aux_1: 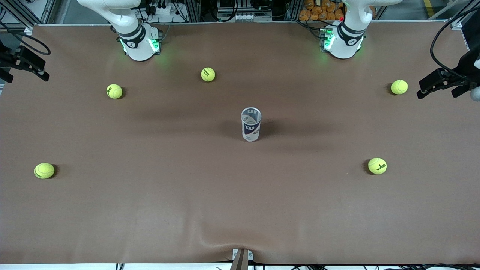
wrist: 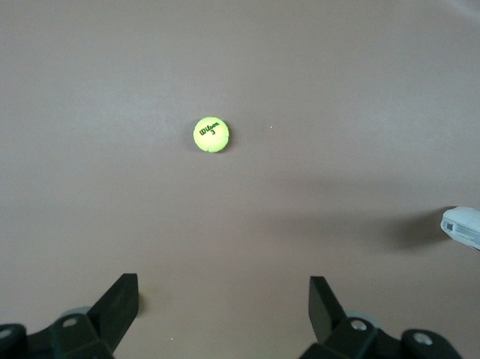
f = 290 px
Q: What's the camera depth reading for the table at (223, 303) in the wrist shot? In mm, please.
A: About 661mm
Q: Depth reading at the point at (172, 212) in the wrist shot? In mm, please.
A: About 633mm
